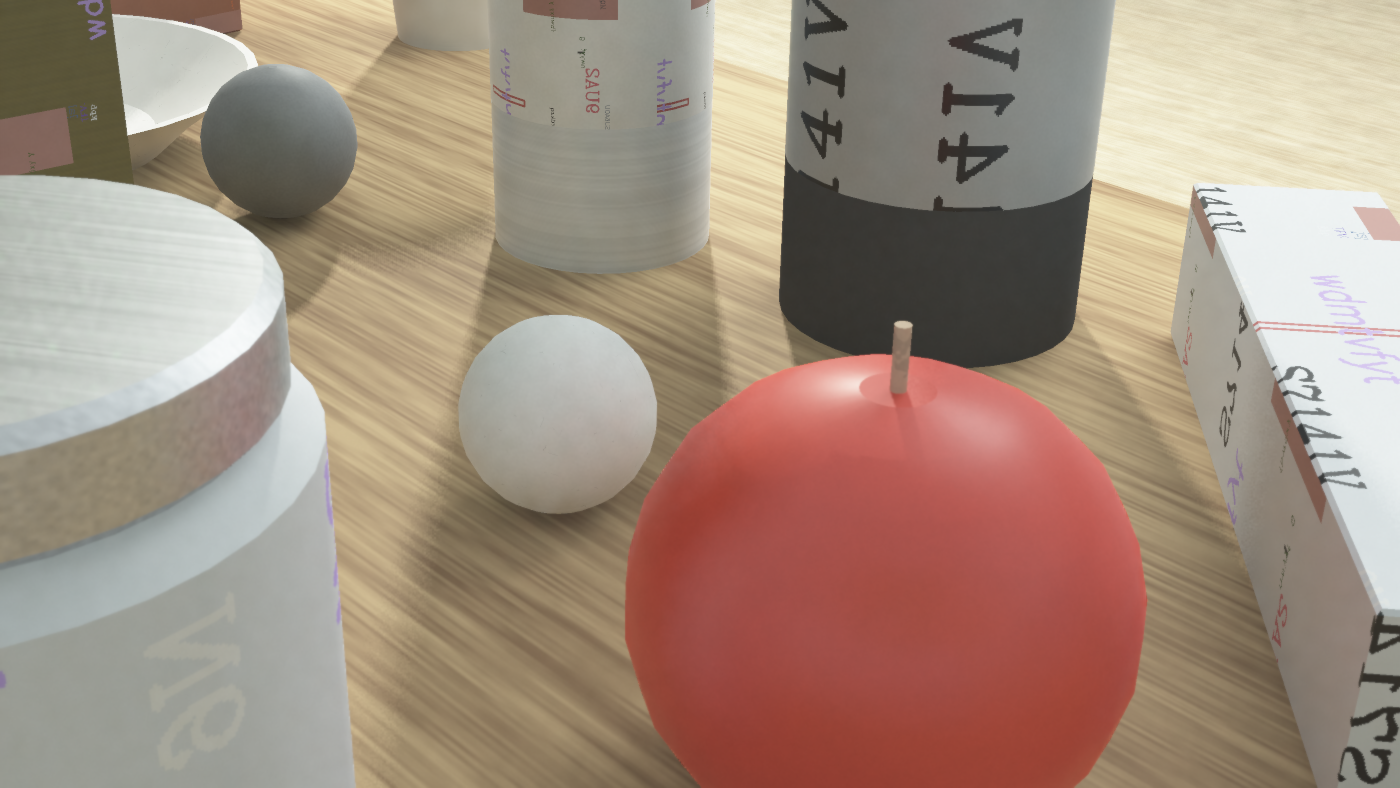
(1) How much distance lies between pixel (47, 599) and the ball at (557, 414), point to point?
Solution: 171mm
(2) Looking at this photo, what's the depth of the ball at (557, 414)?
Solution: 336mm
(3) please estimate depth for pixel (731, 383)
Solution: 415mm
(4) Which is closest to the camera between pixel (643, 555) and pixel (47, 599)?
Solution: pixel (47, 599)
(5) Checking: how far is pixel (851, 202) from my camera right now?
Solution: 415mm
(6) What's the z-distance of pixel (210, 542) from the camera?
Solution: 181mm
